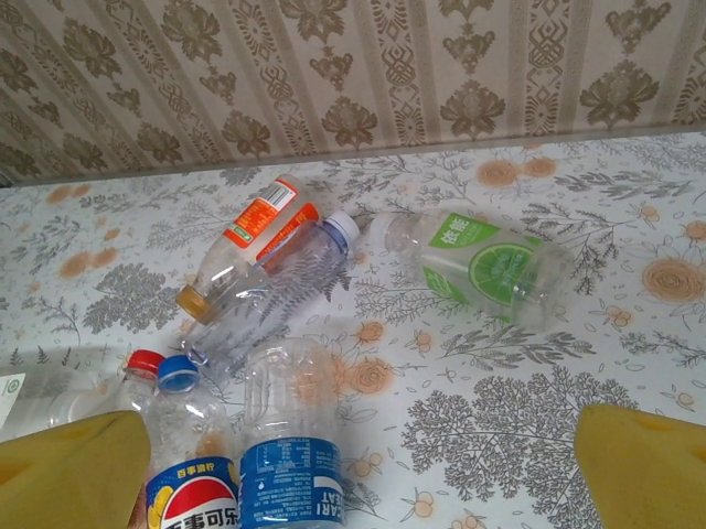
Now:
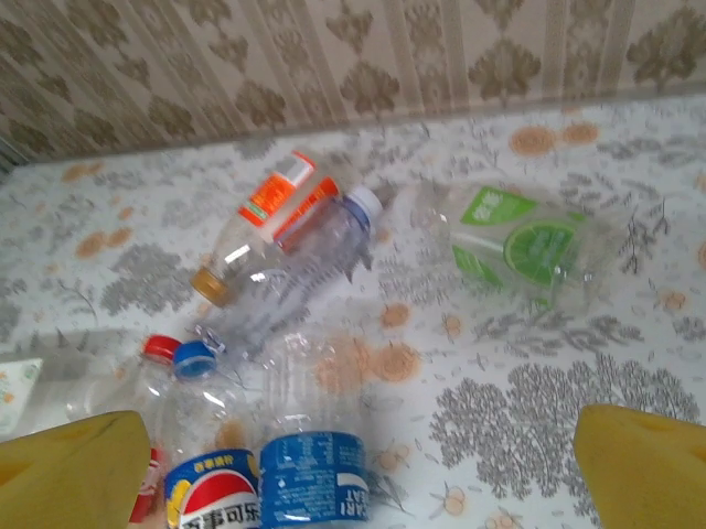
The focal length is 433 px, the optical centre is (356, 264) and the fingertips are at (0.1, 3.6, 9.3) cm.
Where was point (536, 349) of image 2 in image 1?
[500, 362]
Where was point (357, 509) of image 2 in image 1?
[332, 510]
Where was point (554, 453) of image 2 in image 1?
[515, 458]
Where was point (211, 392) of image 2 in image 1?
[193, 405]
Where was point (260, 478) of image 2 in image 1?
[240, 483]
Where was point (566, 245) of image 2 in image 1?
[524, 266]
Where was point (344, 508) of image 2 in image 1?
[320, 509]
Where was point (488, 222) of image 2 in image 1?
[454, 245]
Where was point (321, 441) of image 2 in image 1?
[299, 446]
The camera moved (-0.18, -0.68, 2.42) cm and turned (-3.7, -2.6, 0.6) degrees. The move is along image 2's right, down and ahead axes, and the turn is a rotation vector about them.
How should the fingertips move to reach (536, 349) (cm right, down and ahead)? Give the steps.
Same point in image 1: (500, 362)
Lens distortion: small
With the camera's turn undone = (500, 362) rotated by (3.7, 2.6, -0.6) degrees = (521, 333)
Shift in y = 333 - 349 = -16 px
Pixels from centre = 333 - 264 = 69 px
Depth = (focal length × move down - pixels from centre × move ahead) / shift = (433 × (-0.68) - 69 × 2.42) / (-16) = (-294.44 - 166.98) / (-16) = -461.42 / (-16) = 28.8 cm
Right of the camera = (x - centre x) × depth / focal length = (536 - 356) × 28.8 / 433 = 12.0 cm
Down from the camera = (y - centre y) × depth / focal length = (349 - 264) × 28.8 / 433 = 5.7 cm
Offset = (right, down, depth) - fingertips = (12.0, 5.7, 28.8) - (0.1, 3.6, 9.3) = (11.9, 2.1, 19.5) cm
Between the fingers? no
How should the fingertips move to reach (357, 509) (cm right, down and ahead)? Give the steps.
Same point in image 1: (332, 510)
Lens distortion: small
With the camera's turn undone = (332, 510) rotated by (3.7, 2.6, -0.6) degrees = (354, 474)
Shift in y = 474 - 509 = -35 px
Pixels from centre = 474 - 264 = 210 px
Depth = (focal length × move down - pixels from centre × move ahead) / shift = (433 × (-0.68) - 210 × 2.42) / (-35) = (-294.44 - 508.2) / (-35) = -802.64 / (-35) = 22.9 cm
Right of the camera ≈ 0.1 cm
Down from the camera ≈ 13.2 cm
Offset = (right, down, depth) - fingertips = (0.1, 13.2, 22.9) - (0.1, 3.6, 9.3) = (0.0, 9.6, 13.6) cm
Between the fingers? no
